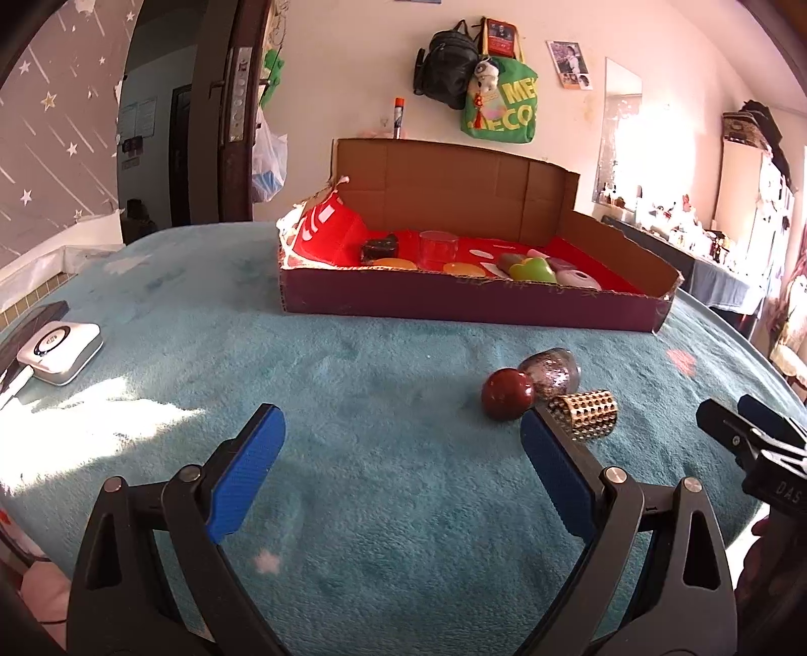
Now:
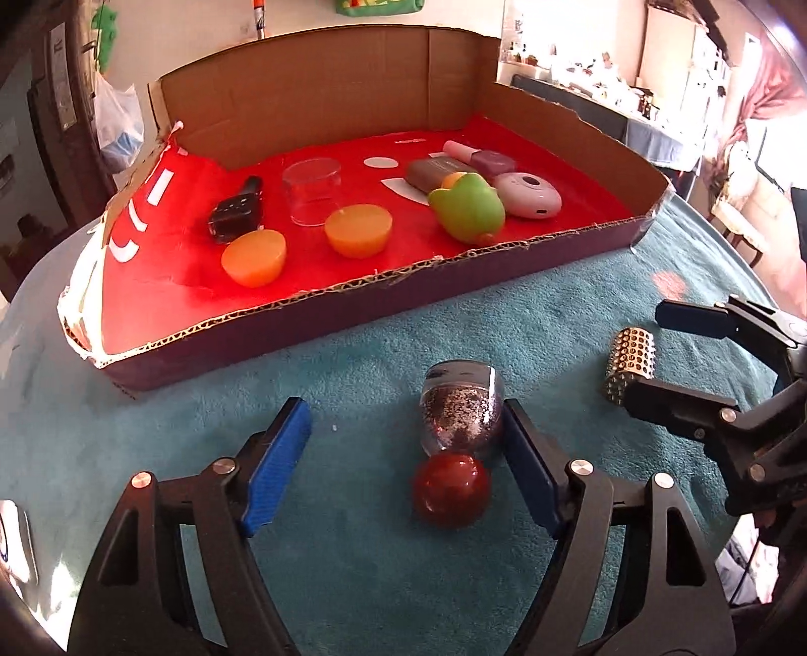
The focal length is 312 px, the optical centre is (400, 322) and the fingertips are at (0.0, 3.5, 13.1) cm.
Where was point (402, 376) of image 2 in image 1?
[475, 346]
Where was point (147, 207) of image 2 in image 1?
[317, 220]
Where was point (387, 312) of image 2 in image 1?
[472, 317]
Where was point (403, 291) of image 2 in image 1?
[485, 297]
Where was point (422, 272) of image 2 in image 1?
[498, 283]
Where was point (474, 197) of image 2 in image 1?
[537, 269]
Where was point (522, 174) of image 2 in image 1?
[576, 271]
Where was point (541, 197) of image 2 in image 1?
[585, 283]
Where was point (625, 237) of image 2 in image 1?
[646, 319]
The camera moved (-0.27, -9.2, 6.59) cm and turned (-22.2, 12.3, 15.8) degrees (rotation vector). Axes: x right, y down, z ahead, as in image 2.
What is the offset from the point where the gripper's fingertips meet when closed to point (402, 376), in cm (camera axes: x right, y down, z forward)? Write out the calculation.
In image 1: (475, 346)
Lens distortion: small
Without the rotation = (475, 346) rotated by (22.2, -12.3, -15.8) degrees = (395, 211)
Shift in y = 211 − 376 = -165 px
Pixels from centre = 211 − 322 = -111 px
Depth = (focal length × move down − pixels from centre × move ahead) ÷ shift = (312 × (-9.2) − (-111) × 6.59) ÷ (-165) = (-2870.4 − (-731.49)) ÷ (-165) = -2138.91 ÷ (-165) = 13.0 cm
Right of the camera = (x − centre x) × depth ÷ focal length = (402 − 400) × 13.0 ÷ 312 = 0.1 cm
Down from the camera = (y − centre y) × depth ÷ focal length = (376 − 322) × 13.0 ÷ 312 = 2.2 cm
From the fingertips = (right, down, depth) − fingertips = (0.1, 2.2, 13.0) − (0.0, 3.5, 13.1) = (0.1, -1.3, -0.1) cm
If I closed now, would that point be between the fingertips? maybe
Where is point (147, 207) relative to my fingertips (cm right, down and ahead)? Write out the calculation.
In image 1: (317, 220)
Lens distortion: too large to triangulate
Depth ≈ 15.5 cm
Right of the camera ≈ -18.0 cm
Down from the camera ≈ -8.2 cm
From the fingertips = (right, down, depth) − fingertips = (-18.0, -8.2, 15.5) − (0.0, 3.5, 13.1) = (-18.0, -11.7, 2.4) cm
If I closed now, would that point be between the fingertips? no
